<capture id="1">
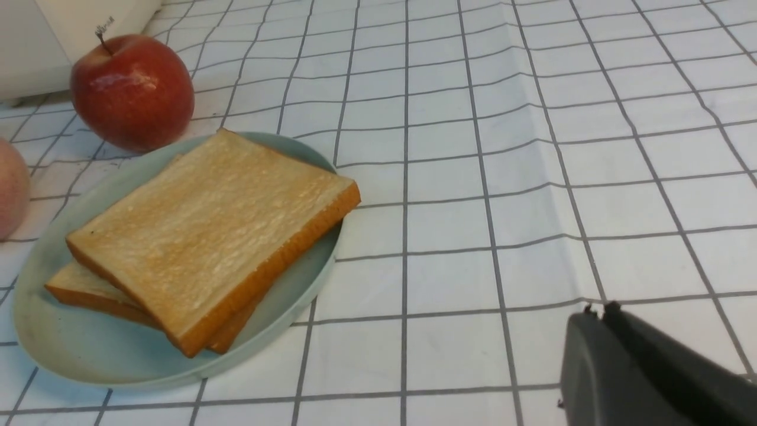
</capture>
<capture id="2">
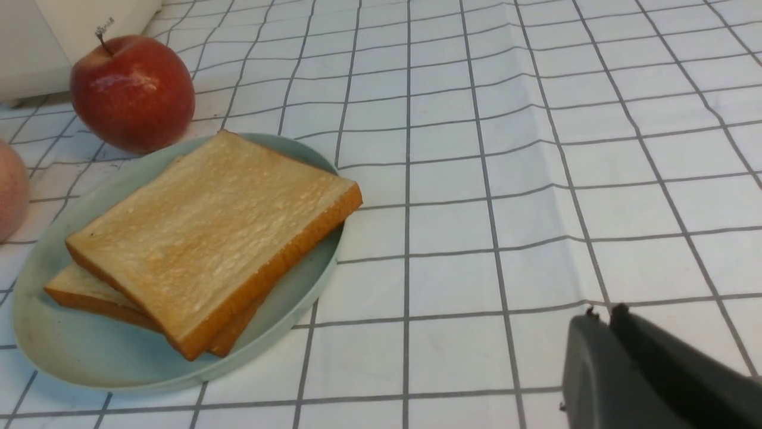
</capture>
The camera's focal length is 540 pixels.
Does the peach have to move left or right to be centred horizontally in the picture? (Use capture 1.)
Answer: right
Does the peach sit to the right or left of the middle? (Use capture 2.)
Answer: left
